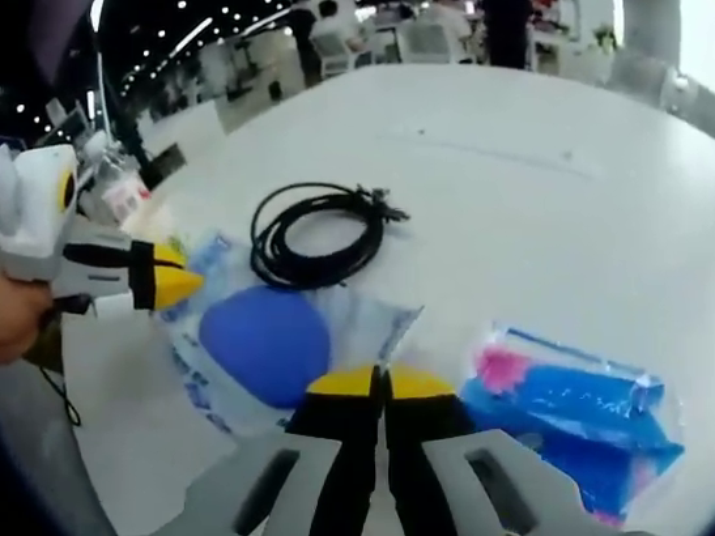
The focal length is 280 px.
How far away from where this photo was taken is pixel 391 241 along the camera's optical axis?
219 millimetres

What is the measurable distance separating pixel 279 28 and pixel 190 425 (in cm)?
528.0

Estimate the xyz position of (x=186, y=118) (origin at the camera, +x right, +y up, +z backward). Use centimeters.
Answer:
(-122.5, 100.0, -145.8)

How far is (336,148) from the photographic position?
360 millimetres

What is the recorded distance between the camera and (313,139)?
0.406m

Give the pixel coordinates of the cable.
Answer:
(318, 237)

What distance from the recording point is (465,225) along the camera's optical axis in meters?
0.212

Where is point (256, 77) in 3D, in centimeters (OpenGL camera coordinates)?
(-194.0, 342.2, -398.5)

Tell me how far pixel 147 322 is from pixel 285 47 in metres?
5.046

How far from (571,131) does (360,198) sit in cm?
34.5

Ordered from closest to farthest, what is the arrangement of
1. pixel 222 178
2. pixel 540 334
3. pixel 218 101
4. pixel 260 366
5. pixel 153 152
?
pixel 540 334, pixel 260 366, pixel 222 178, pixel 153 152, pixel 218 101

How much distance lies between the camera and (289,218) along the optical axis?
0.239 meters

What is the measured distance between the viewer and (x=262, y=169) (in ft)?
1.238

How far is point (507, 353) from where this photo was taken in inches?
5.45

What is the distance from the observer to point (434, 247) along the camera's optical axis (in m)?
0.205

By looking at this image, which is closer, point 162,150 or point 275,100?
point 162,150

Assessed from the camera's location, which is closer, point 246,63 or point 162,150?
point 162,150

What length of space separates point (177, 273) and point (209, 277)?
0.116ft
